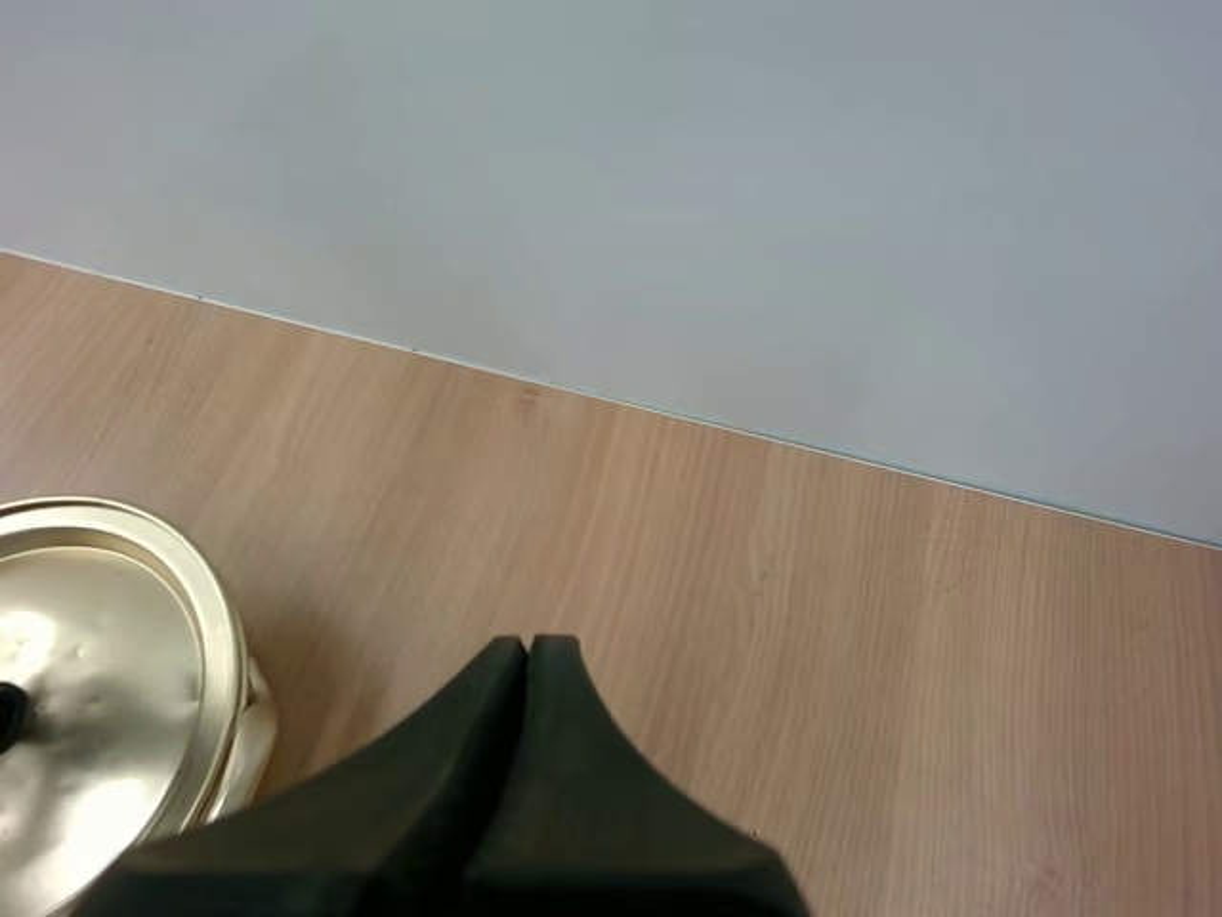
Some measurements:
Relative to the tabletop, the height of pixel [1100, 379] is 3.8 in.
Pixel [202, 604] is 2.9 in above the tabletop.
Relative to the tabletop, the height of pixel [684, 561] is 0.0 in.
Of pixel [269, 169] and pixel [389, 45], pixel [269, 169] is lower.
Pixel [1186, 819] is 0.0 in above the tabletop.
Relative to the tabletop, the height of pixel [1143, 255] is 6.2 in.
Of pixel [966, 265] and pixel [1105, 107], pixel [1105, 107] is higher.
